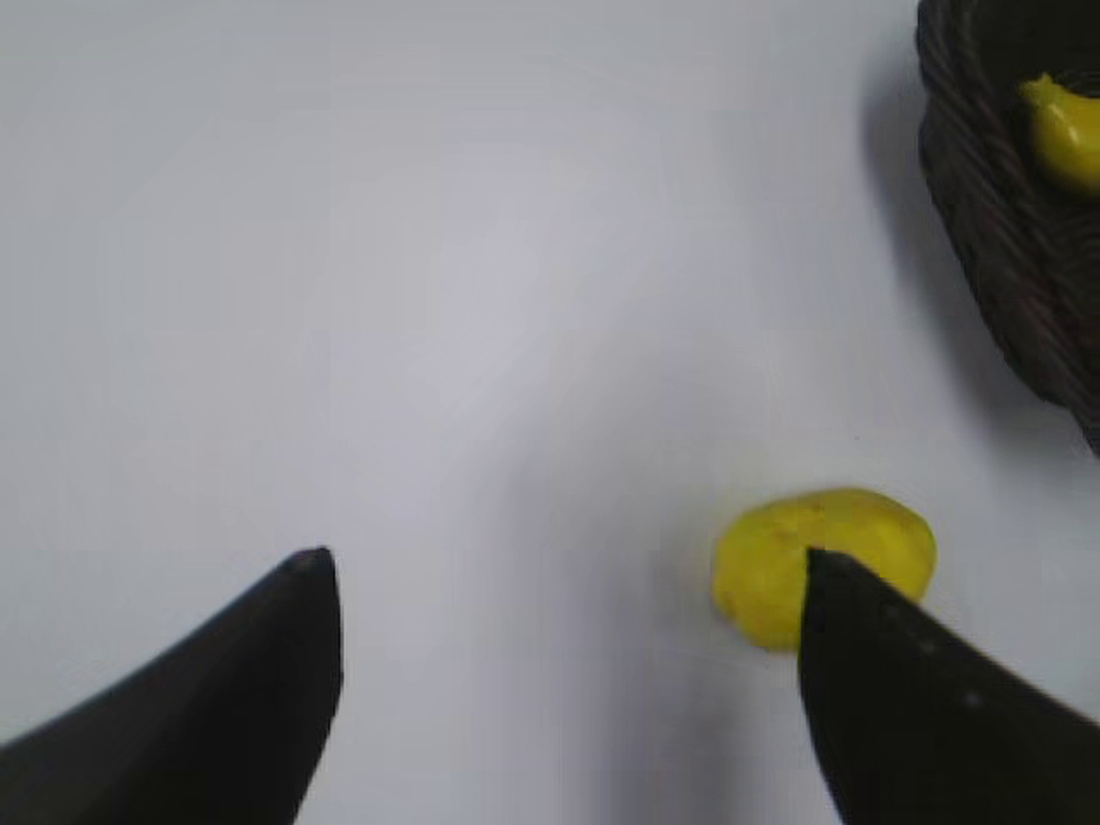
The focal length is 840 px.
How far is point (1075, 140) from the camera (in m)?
0.309
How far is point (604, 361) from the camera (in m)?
0.363
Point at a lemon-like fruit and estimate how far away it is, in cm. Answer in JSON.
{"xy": [758, 588], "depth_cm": 30.2}
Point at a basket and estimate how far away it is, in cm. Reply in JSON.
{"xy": [1025, 239], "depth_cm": 26.3}
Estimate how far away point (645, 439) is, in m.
0.361
